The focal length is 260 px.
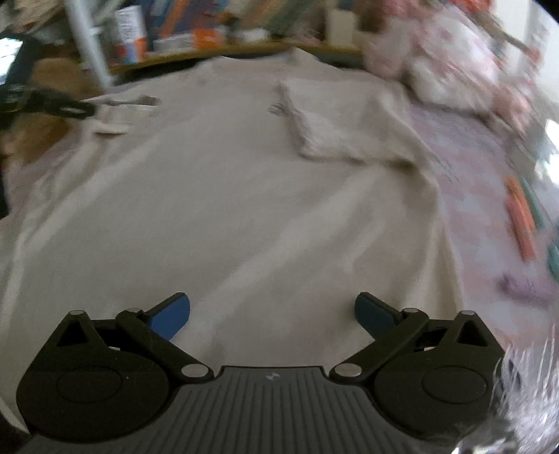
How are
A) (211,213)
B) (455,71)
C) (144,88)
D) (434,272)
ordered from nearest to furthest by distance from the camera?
(434,272) → (211,213) → (455,71) → (144,88)

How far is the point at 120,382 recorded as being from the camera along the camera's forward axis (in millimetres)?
46

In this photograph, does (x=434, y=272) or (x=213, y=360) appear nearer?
(x=213, y=360)

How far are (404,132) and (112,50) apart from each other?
2.139 feet

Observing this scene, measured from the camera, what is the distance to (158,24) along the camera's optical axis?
410mm

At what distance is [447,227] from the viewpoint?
0.19 m

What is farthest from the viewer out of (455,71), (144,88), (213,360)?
(144,88)

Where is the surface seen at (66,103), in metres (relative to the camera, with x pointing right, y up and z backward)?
(-0.222, 0.140, -0.192)

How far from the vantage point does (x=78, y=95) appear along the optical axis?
37.9cm

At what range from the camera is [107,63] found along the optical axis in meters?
0.45

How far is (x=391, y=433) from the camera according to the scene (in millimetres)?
34

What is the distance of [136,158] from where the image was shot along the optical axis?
257 mm

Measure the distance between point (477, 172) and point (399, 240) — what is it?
0.542ft

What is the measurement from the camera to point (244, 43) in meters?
0.40

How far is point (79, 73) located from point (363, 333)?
680mm

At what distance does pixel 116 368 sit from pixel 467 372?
0.286ft

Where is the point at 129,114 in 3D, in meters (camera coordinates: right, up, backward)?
(-0.208, 0.173, -0.315)

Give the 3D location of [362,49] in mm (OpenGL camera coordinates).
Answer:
(165, 328, -362)

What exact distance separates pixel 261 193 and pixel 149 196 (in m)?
0.10

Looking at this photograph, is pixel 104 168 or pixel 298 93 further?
pixel 298 93

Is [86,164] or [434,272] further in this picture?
[86,164]

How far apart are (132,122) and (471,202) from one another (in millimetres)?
429

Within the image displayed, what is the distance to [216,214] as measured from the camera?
8.00 inches
